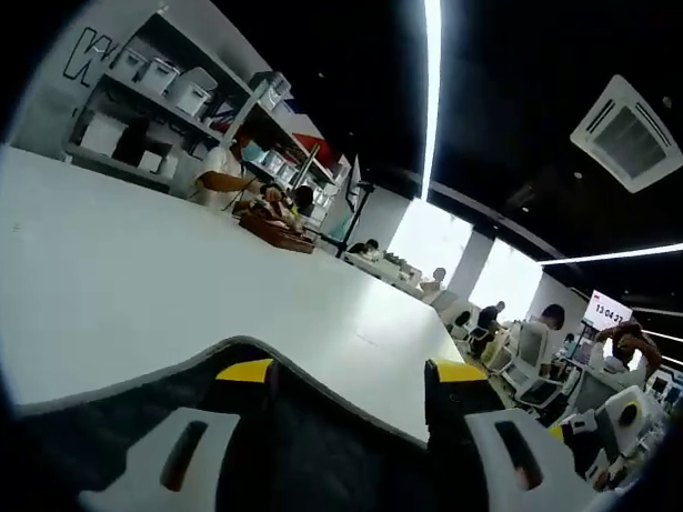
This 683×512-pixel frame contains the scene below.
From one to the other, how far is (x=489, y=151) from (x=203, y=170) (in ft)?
11.236

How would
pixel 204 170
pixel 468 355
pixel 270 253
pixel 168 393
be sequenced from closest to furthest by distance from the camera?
1. pixel 168 393
2. pixel 270 253
3. pixel 204 170
4. pixel 468 355

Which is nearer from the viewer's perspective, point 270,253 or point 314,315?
point 314,315

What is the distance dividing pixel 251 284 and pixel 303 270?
13.32 inches

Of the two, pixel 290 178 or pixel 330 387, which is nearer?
pixel 330 387

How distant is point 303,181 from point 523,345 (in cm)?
359.5

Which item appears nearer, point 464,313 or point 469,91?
point 469,91

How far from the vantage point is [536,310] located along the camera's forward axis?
4426 mm

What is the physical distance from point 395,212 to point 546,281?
462.7 centimetres

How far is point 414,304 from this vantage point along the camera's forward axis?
1.196m

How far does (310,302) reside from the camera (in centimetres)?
47.1

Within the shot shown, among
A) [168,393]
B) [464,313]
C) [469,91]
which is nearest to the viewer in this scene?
[168,393]

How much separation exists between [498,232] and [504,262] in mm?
774

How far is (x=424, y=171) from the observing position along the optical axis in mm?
3656

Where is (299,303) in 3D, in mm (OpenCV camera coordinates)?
(-79, 89, 428)

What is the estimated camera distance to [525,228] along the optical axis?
3878 mm

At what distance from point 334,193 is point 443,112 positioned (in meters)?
2.742

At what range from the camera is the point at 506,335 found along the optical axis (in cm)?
310.4

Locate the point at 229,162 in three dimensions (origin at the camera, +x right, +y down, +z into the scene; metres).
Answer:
(-0.693, -0.573, 1.250)

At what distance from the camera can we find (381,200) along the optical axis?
5.867 m

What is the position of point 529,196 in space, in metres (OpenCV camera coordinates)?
(3.106, -1.018, 2.895)

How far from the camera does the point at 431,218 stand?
5.486m

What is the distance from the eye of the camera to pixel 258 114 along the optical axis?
2251 mm
